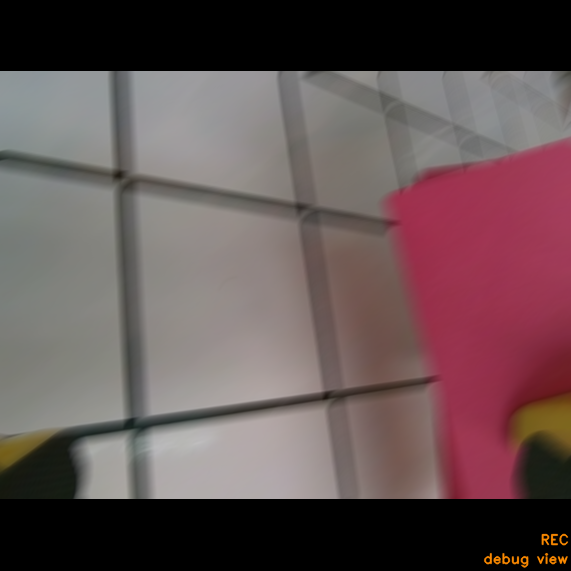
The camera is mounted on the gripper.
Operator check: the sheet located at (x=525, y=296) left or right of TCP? right
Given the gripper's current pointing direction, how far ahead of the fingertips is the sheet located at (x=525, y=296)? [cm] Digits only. 8.2
